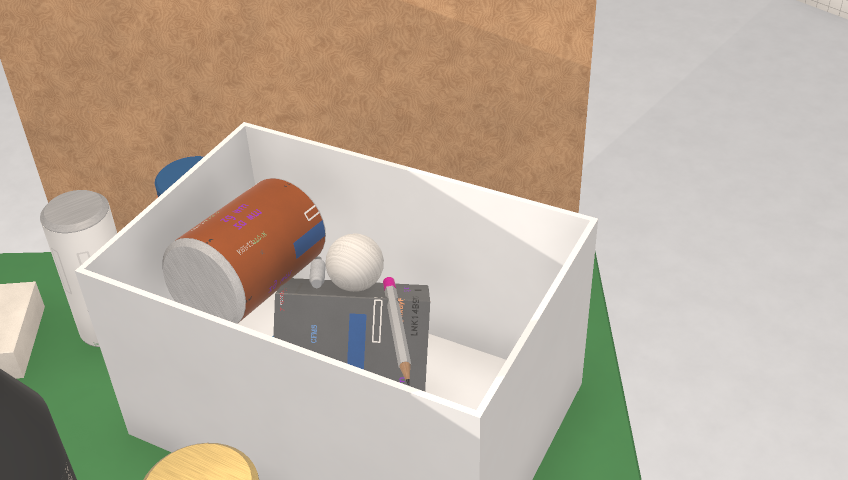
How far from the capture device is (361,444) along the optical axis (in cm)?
65.5

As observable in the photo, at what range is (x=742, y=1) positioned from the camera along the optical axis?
10.244 ft

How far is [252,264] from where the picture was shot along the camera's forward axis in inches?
28.31

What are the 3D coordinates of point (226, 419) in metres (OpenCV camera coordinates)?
(-0.138, 0.125, 0.715)

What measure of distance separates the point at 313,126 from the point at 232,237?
14.38 inches

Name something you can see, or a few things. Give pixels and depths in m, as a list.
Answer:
- can (245, 250): 0.719 m
- ball (354, 262): 0.732 m

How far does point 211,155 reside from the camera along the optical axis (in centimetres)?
79.1

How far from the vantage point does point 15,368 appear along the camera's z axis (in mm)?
840

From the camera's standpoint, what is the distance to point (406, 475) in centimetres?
65.2

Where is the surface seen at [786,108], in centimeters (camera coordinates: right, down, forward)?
(94.2, -34.2, 265.9)

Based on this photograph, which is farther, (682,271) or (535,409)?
(682,271)

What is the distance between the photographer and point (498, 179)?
110.9 centimetres

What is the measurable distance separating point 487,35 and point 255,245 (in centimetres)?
38.5

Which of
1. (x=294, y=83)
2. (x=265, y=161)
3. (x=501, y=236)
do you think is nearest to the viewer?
(x=501, y=236)

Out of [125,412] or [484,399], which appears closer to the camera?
[484,399]

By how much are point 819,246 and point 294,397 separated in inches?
72.48

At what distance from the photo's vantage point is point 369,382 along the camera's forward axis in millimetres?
610

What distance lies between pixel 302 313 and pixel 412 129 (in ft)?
1.248
